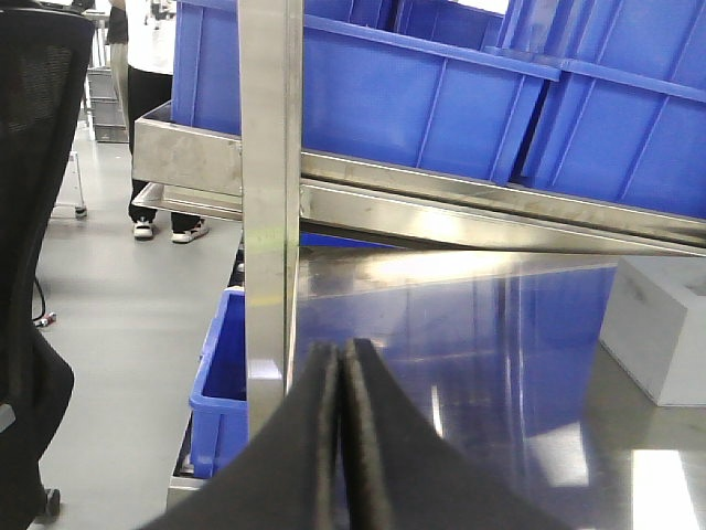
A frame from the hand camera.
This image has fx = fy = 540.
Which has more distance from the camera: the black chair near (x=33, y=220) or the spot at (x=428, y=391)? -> black chair near (x=33, y=220)
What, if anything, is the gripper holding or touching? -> Nothing.
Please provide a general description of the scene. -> The scene shows a shiny metal work surface with a raised metal shelf that supports blue containers. A pale box-shaped object rests on the right side of the surface, and a black chair stands at the left. Part of a person wearing dark trousers can be seen in the background.
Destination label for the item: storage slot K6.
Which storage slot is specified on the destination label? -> The specified storage slot is K6.
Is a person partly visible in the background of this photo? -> Yes, a person is partly visible in the background.
